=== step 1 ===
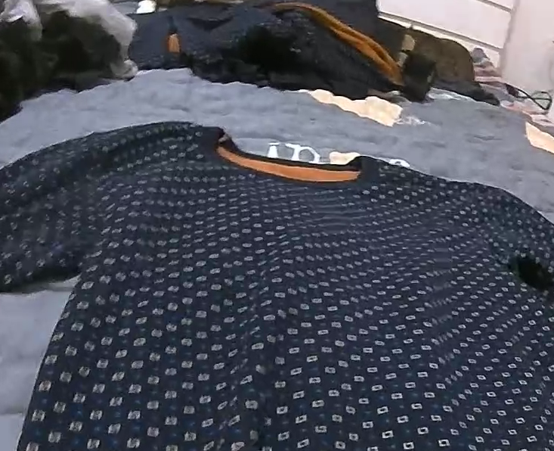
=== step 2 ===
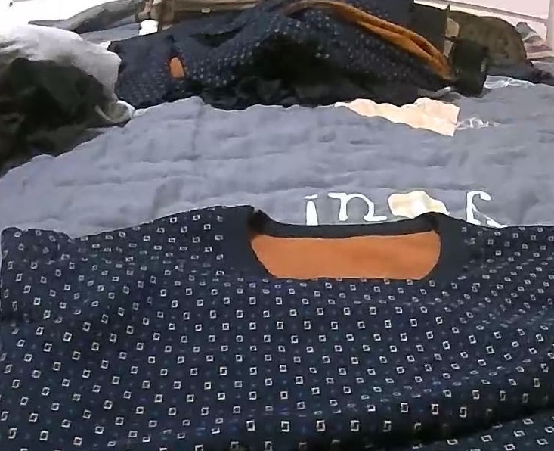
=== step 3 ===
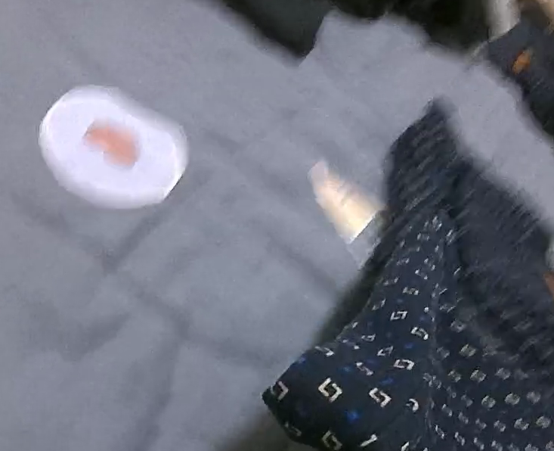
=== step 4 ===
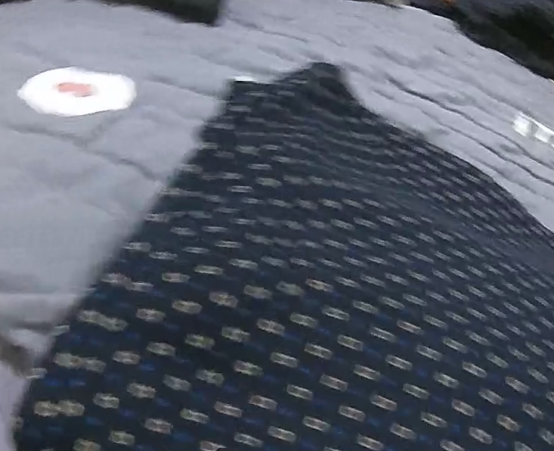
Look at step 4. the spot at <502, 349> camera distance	8.6 inches
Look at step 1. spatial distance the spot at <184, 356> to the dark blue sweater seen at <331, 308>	4.5 inches
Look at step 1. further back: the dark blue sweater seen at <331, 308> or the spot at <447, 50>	the spot at <447, 50>
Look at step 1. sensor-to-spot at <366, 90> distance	44.0 inches
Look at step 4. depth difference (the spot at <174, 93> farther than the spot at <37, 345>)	6.6 inches
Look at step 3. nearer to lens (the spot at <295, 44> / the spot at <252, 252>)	the spot at <252, 252>
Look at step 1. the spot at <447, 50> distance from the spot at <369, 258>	53.5 inches
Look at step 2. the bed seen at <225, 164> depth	22.8 inches
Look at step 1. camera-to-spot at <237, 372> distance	11.4 inches
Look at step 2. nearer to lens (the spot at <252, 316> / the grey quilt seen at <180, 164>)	the spot at <252, 316>
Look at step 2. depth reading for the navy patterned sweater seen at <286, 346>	11.4 inches
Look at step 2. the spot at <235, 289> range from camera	12.9 inches
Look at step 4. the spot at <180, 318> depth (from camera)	7.4 inches
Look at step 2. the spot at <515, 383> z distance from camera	10.4 inches
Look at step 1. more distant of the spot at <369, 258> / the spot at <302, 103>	the spot at <302, 103>
